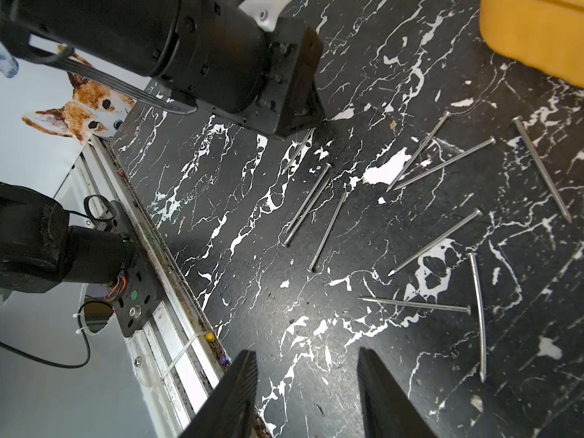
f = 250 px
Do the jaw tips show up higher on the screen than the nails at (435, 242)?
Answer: no
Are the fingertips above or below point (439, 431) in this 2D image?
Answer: above
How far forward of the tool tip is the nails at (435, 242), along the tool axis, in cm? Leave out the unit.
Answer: 9.3
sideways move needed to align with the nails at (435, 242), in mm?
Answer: right by 93
